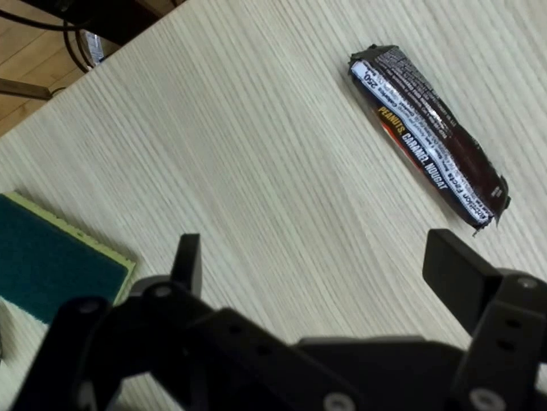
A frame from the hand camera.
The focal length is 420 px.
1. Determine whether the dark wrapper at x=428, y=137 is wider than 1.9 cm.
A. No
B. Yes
B
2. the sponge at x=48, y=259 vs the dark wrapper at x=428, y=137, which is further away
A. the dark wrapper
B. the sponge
B
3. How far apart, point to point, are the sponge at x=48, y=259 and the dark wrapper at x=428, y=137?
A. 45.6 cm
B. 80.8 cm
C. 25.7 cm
C
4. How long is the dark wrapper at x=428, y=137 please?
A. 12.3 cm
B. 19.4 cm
A
